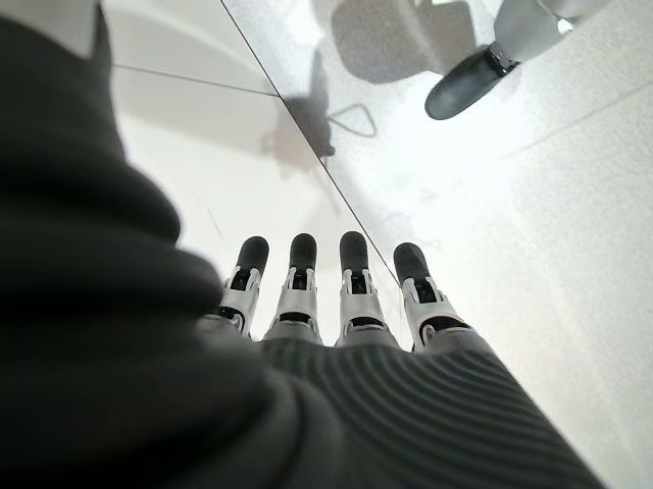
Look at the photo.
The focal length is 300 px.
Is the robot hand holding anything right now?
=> No, its fingers are open and don't appear to be holding anything.
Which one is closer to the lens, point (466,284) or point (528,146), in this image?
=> point (528,146)
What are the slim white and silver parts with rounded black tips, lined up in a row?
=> They are the fingers of a robotic hand.
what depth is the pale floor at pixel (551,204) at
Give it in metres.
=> 0.513
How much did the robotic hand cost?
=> The photo can't tell me that.
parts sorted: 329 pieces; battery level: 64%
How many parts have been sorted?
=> 329 pieces
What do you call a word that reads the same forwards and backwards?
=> It is called a palindrome.
